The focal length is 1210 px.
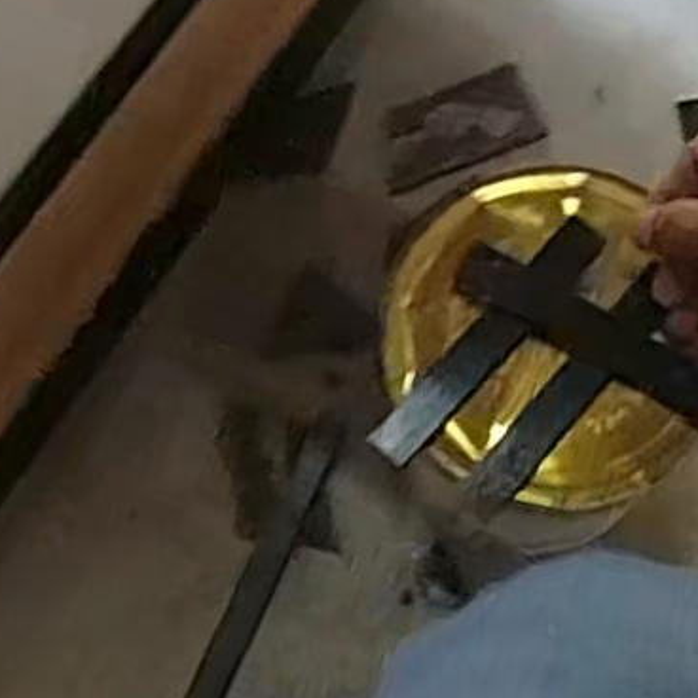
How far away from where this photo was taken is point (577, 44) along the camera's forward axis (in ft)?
2.665

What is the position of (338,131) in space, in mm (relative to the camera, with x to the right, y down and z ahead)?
(-6, -144, 801)

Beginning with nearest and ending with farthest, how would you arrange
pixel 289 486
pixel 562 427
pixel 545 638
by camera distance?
pixel 545 638
pixel 562 427
pixel 289 486

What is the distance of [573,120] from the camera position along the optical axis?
796mm

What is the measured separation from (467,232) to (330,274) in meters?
0.235

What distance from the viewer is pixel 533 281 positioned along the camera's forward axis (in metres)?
0.546

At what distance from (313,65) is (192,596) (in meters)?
0.354

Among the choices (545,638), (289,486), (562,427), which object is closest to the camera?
(545,638)

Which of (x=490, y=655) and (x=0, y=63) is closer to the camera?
(x=490, y=655)

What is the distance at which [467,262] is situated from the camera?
550 mm

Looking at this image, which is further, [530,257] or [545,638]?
[530,257]

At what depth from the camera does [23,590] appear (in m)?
0.753

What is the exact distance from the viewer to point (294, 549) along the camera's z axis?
0.739m

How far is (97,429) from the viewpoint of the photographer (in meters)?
0.773

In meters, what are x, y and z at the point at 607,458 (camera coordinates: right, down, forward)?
(0.117, 0.049, 0.535)

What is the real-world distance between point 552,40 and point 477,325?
340 mm

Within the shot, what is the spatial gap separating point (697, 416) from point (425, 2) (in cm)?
40.9

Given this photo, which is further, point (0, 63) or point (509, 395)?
point (0, 63)

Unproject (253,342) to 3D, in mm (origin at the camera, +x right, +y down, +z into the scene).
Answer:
(-59, -4, 776)

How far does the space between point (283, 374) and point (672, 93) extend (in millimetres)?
321

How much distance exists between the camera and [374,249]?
0.780 m

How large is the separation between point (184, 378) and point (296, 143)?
16.9 cm

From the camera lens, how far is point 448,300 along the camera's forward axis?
55.1cm
